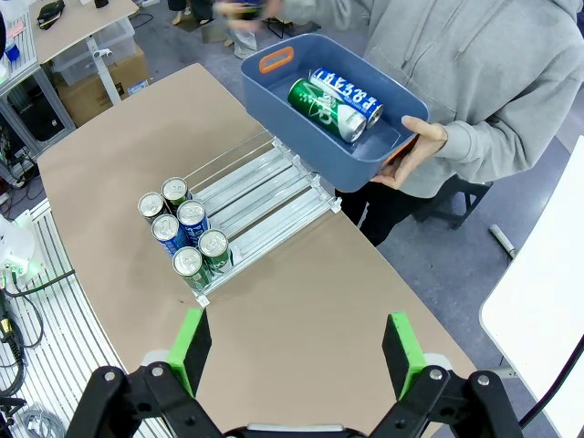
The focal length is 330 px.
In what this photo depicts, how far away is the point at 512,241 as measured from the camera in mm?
1824

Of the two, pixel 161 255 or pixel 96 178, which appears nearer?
pixel 161 255

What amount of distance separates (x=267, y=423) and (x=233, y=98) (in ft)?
2.701

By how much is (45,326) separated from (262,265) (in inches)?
25.77

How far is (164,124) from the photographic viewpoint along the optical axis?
2.707 ft

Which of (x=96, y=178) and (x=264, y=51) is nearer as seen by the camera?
(x=264, y=51)

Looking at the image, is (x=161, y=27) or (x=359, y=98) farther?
(x=161, y=27)

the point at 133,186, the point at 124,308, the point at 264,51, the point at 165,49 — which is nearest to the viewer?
the point at 264,51

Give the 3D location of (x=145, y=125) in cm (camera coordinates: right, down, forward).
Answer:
(-40.4, -27.9, 82.0)

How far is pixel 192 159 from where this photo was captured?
785mm

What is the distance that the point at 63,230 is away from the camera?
684 mm

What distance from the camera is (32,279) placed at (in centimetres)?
74.8

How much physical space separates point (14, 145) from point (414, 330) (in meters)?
2.243

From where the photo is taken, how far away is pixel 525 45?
36.9cm

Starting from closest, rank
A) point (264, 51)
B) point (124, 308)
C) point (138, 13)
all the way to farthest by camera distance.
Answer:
point (264, 51) < point (124, 308) < point (138, 13)

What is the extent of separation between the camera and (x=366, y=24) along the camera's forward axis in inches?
24.67

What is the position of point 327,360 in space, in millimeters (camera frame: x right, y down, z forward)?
(72, 271, 622)

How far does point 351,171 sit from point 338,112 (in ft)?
0.359

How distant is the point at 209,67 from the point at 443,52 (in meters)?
2.021

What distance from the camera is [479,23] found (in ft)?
1.316

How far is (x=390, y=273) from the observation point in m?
0.707

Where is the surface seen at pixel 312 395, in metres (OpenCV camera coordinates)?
(0.042, 0.336, 0.592)

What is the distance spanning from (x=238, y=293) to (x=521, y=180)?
235.0 centimetres
